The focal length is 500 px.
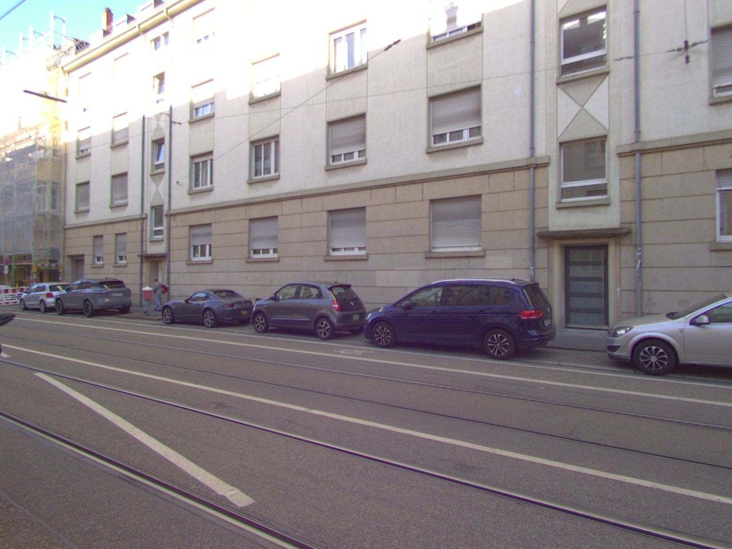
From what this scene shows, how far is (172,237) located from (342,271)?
10.4 meters

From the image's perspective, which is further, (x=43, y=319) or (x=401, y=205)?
(x=43, y=319)

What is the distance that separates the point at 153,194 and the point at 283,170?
914 centimetres

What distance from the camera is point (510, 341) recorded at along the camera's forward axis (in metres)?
10.5

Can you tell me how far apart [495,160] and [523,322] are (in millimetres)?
6053

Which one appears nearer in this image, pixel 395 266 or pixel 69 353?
pixel 69 353

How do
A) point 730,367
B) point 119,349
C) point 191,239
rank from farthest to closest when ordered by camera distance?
point 191,239
point 119,349
point 730,367

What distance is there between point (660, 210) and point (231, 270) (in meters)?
15.4

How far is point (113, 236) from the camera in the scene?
2643 cm

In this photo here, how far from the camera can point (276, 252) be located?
20389 millimetres

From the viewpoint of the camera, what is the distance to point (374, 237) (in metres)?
17.0

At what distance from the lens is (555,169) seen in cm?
1386

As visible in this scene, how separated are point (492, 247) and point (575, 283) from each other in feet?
7.78

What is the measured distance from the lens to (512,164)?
1432cm

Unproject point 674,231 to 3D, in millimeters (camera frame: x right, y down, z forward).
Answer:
(7244, -1004, 12361)

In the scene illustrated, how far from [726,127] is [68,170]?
1266 inches

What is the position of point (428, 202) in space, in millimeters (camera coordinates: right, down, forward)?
(1954, -2209, 15898)

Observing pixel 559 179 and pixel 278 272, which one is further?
pixel 278 272

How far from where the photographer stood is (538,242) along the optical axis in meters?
14.0

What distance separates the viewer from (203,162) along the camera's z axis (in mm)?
22649

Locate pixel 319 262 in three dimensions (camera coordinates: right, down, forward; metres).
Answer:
(-1.75, -0.43, 18.31)

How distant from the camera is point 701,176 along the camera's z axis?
12.1 meters

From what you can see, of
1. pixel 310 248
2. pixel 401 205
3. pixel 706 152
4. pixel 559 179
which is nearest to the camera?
pixel 706 152
